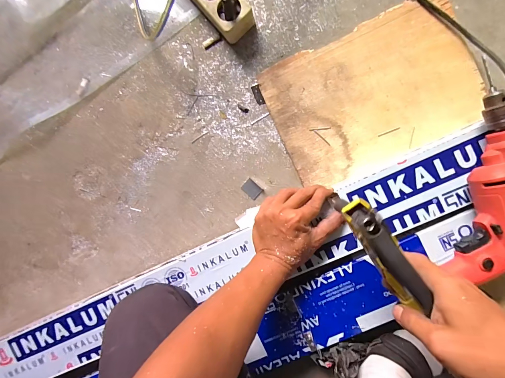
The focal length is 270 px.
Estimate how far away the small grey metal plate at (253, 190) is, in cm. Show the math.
Edge pixels: (244, 182), (259, 196)
Physical size: about 3.4 cm
Apparent size = sqrt((259 - 244)^2 + (196 - 182)^2) = 21 px
Depth = focal length * physical size / apparent size = 270 * 3.4 / 21 = 43.7 cm
